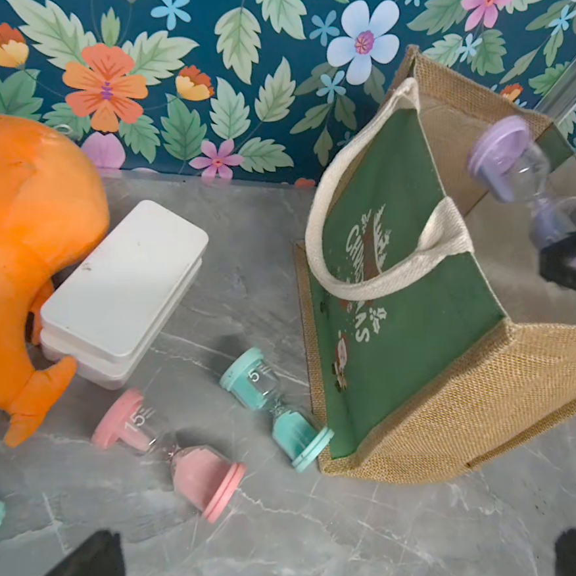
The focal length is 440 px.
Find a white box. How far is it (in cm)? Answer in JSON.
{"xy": [106, 311], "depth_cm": 32.2}
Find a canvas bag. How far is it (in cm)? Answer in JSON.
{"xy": [456, 355], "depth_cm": 26.7}
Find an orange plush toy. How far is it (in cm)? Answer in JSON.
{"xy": [5, 182], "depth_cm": 29.9}
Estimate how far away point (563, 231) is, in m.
0.239
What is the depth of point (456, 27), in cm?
49.9
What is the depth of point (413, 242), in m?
0.290
